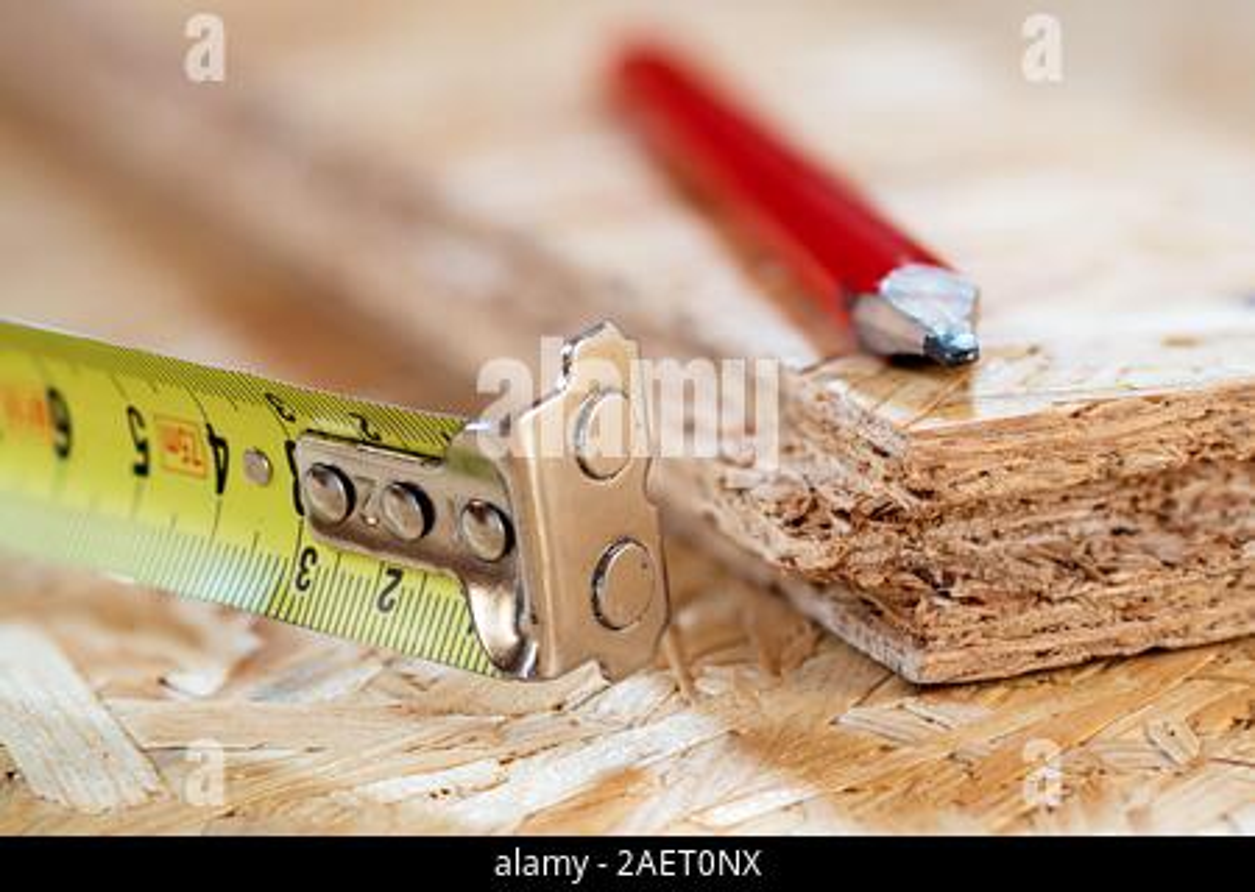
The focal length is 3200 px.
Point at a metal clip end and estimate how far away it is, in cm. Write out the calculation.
Location: (587, 514)
Opposite edges: (584, 333), (606, 675)
Apparent size = sqrt((606 - 584)^2 + (675 - 333)^2) = 343 px
Physical size: about 2.7 cm
Distance from the camera = focal length * physical size / apparent size = 3200 * 2.7 / 343 = 25.2 cm
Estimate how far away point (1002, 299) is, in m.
0.299
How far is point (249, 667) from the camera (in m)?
0.278
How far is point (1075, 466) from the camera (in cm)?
26.7
